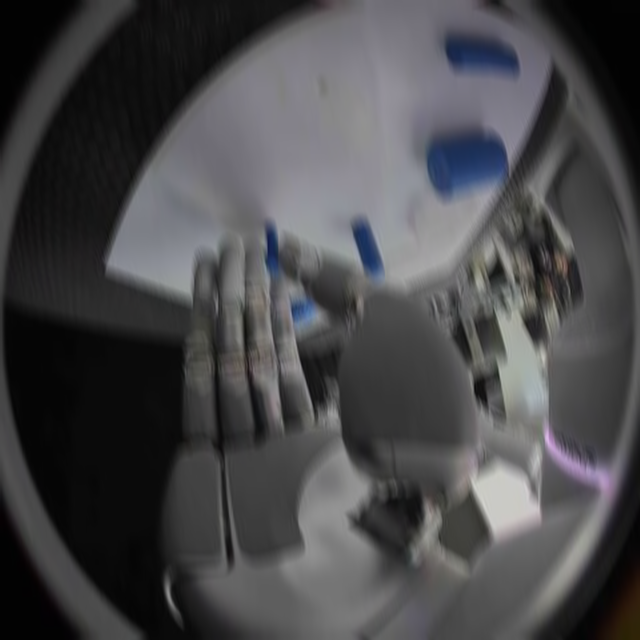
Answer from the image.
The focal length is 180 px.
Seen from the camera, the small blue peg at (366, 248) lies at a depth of 5.2 inches.
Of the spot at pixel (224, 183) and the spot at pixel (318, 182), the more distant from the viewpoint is the spot at pixel (318, 182).
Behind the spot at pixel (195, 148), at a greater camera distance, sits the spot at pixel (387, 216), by 3.6 inches.
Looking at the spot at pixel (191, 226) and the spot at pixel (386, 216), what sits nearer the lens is the spot at pixel (191, 226).
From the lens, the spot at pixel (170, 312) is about 8.0 inches away.
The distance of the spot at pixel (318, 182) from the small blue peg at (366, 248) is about 2.1 inches.
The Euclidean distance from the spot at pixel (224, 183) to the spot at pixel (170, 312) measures 8.0 inches.
